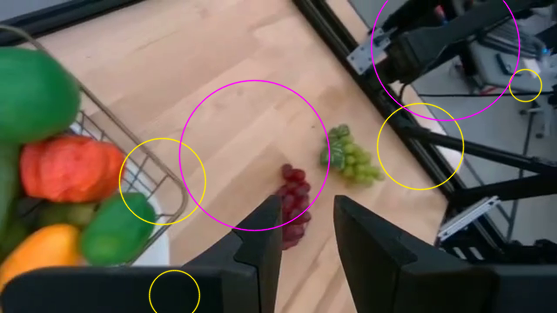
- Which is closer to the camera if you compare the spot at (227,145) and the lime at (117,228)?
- Looks like the lime at (117,228).
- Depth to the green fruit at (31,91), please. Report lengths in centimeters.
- Its depth is about 19.3 centimeters.
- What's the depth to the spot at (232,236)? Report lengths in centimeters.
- Around 7.1 centimeters.
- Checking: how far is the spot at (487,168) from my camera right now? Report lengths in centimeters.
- I'd estimate 267.3 centimeters.
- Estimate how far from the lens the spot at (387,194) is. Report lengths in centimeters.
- It's 59.7 centimeters away.
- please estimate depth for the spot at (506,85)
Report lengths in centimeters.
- I'd estimate 94.7 centimeters.
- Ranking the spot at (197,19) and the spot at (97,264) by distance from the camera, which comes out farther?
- The farther one is the spot at (197,19).
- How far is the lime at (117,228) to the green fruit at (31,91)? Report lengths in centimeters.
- Just about 11.2 centimeters.
